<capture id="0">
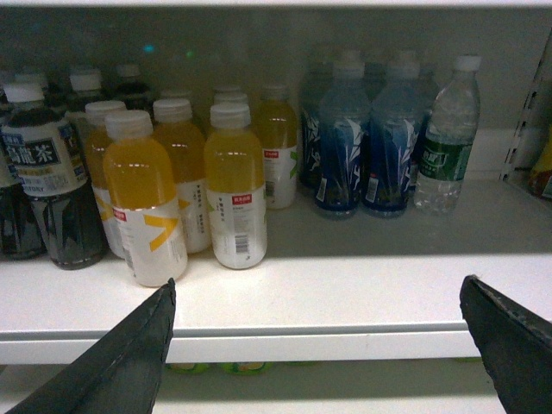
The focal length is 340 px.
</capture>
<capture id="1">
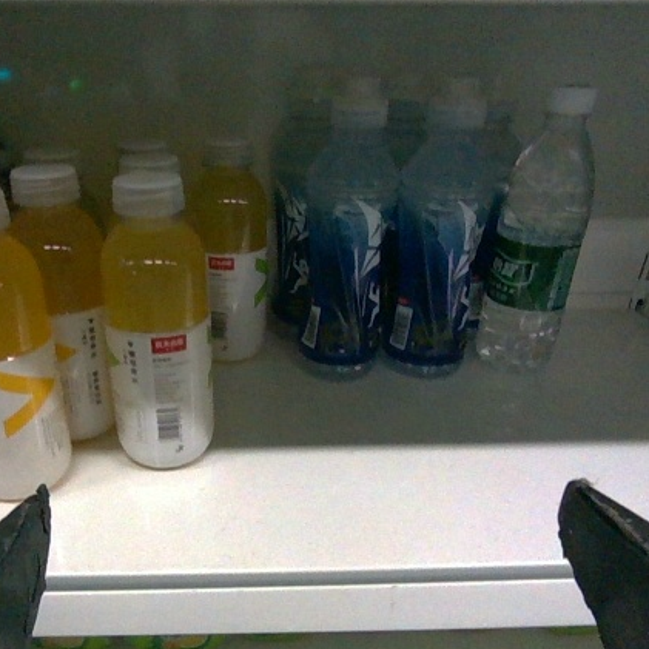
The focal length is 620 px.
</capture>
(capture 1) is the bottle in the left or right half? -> right
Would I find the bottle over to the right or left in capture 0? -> right
